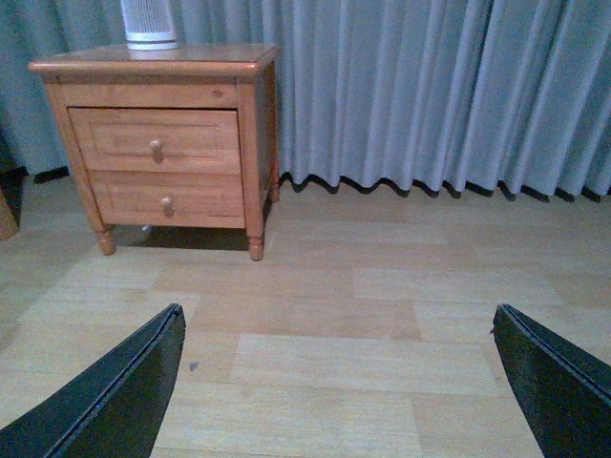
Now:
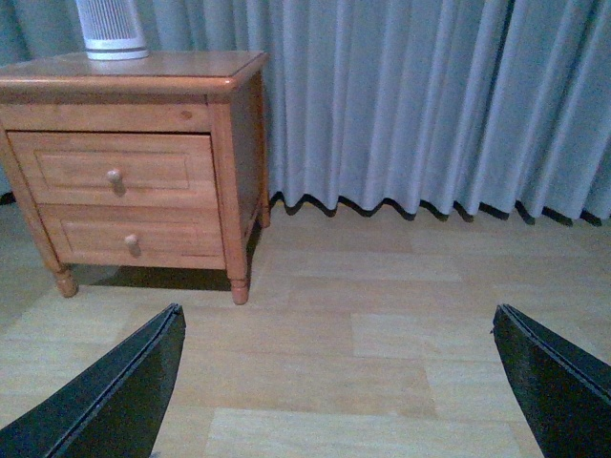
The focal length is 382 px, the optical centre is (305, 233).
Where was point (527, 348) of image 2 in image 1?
on the gripper
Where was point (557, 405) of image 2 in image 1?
on the gripper
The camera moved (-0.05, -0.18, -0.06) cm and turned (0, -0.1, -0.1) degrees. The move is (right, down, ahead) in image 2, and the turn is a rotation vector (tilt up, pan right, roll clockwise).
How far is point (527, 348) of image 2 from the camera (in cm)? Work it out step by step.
Same point in image 1: it moves with the camera, so can't triangulate
Depth ≈ 8.7 cm
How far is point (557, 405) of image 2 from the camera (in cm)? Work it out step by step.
Same point in image 1: it moves with the camera, so can't triangulate
Depth ≈ 8.0 cm
